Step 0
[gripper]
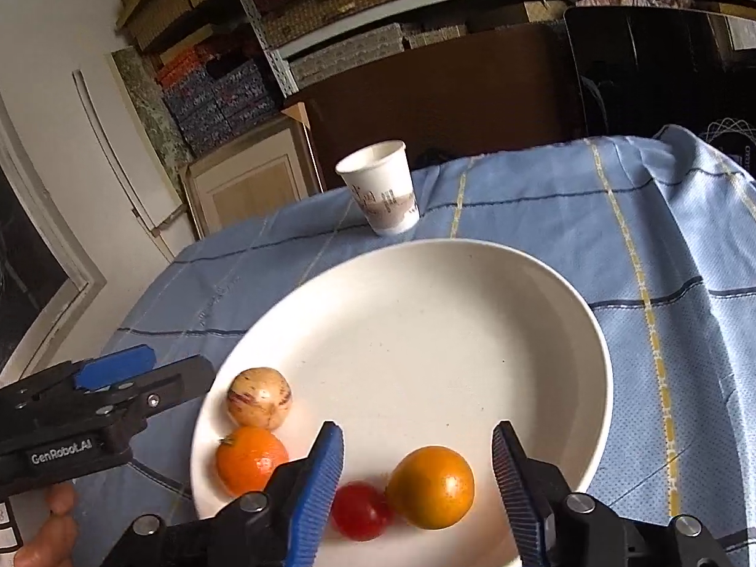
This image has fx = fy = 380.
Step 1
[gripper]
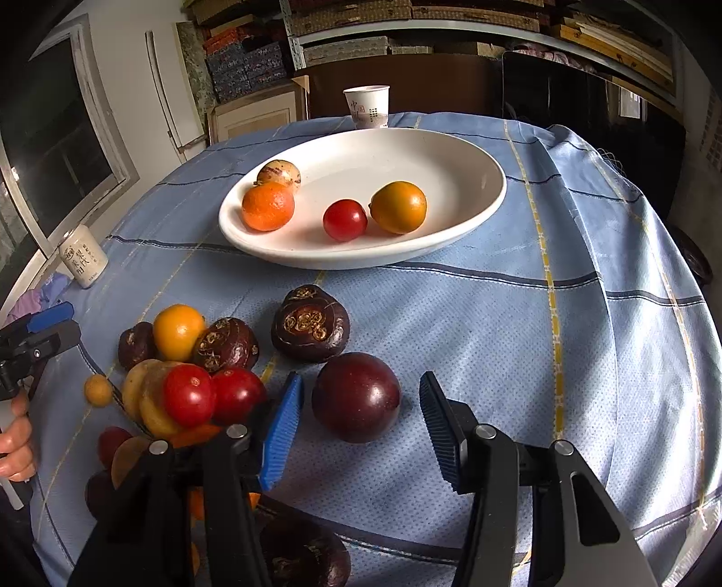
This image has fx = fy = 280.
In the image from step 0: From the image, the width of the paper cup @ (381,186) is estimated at 61 mm.
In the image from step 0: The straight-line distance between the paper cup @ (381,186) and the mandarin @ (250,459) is 269 mm.
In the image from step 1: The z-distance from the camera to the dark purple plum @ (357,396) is 104 mm.
